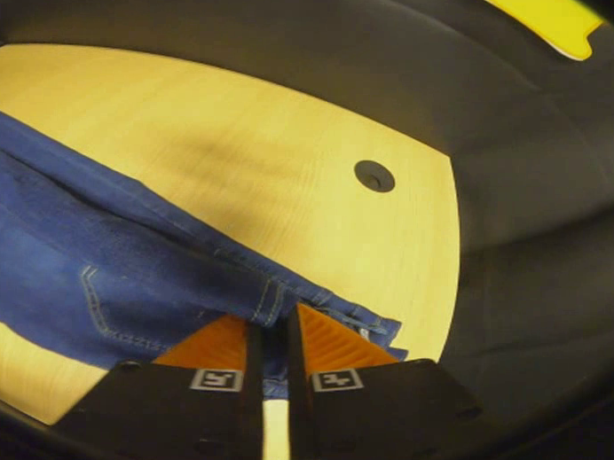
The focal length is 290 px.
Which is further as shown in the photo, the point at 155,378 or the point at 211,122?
the point at 211,122

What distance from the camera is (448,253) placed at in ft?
1.00

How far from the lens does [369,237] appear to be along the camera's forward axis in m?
0.28

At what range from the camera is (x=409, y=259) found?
0.929ft

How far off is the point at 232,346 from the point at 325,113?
1.081ft

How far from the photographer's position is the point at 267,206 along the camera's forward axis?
0.844 feet

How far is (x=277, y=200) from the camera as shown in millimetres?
263

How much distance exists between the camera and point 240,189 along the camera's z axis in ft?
0.84

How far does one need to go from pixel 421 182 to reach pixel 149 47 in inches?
18.70

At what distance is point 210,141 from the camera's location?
0.879 ft

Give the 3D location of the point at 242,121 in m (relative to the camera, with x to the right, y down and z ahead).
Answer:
(-0.071, -0.138, 0.291)

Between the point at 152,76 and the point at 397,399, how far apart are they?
42.9 centimetres

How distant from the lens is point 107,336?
15.2cm

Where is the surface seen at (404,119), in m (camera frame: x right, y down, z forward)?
(0.136, -0.164, 0.340)

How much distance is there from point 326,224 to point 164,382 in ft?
0.72

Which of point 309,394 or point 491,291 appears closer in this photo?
point 309,394

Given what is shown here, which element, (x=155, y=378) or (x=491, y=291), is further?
(x=491, y=291)
